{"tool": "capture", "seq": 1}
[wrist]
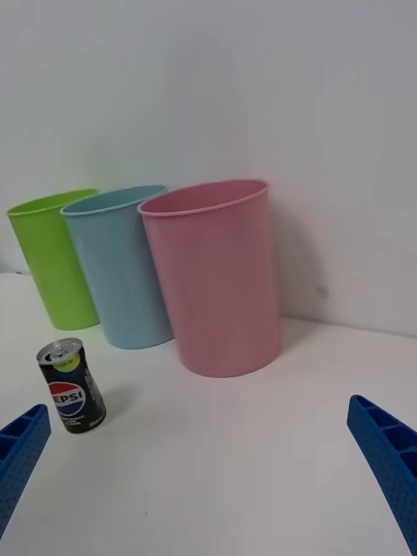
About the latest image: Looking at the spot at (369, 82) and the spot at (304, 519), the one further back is the spot at (369, 82).
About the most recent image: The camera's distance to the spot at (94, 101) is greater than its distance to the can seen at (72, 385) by 26 cm.
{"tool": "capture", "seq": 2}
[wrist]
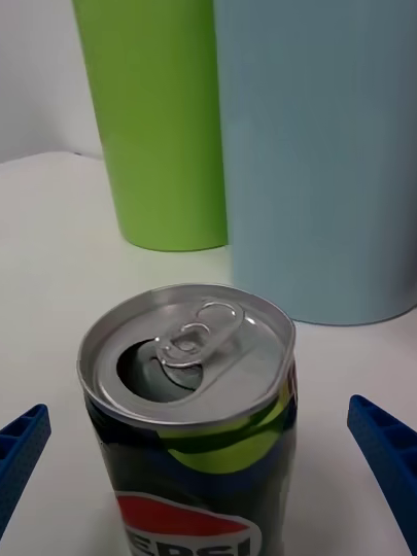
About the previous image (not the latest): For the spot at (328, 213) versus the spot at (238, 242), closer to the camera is the spot at (238, 242).
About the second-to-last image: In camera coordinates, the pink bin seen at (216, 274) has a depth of 46 cm.
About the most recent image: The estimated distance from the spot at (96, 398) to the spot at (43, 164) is 75 cm.
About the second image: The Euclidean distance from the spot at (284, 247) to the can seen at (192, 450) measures 19 cm.
